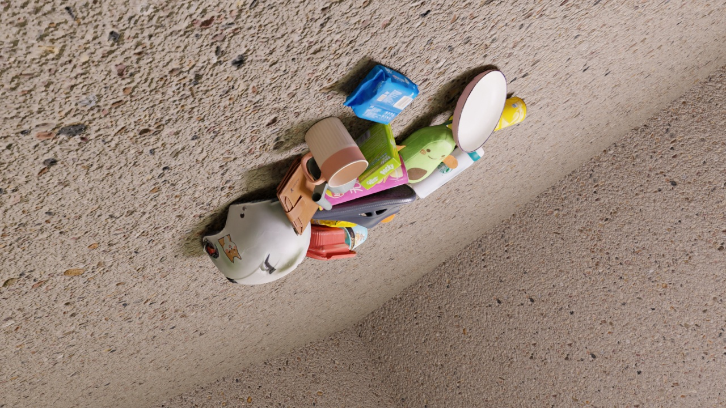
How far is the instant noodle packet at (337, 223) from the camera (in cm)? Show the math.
Opposite edges: (311, 222), (357, 225)
Actual size across the view ≈ 12.1 cm
Apparent size = √((357 - 311)² + (225 - 222)²) = 46 px
Focal length ≈ 520 px
Distance = focal length · actual size / apparent size = 520 · 12.1 / 46 = 136.8 cm
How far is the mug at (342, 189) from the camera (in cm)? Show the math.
Opposite edges: (306, 163), (354, 186)
Actual size across the view ≈ 11.0 cm
Apparent size = √((354 - 306)² + (186 - 163)²) = 53 px
Distance = focal length · actual size / apparent size = 520 · 11.0 / 53 = 107.9 cm
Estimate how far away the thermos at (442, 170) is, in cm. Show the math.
Opposite edges: (416, 195), (481, 147)
Actual size across the view ≈ 23.0 cm
Apparent size = √((481 - 416)² + (195 - 147)²) = 81 px
Distance = focal length · actual size / apparent size = 520 · 23.0 / 81 = 147.7 cm
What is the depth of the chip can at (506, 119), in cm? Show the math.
Opposite edges: (446, 127), (525, 103)
Actual size across the view ≈ 20.5 cm
Apparent size = √((525 - 446)² + (127 - 103)²) = 83 px
Distance = focal length · actual size / apparent size = 520 · 20.5 / 83 = 128.4 cm
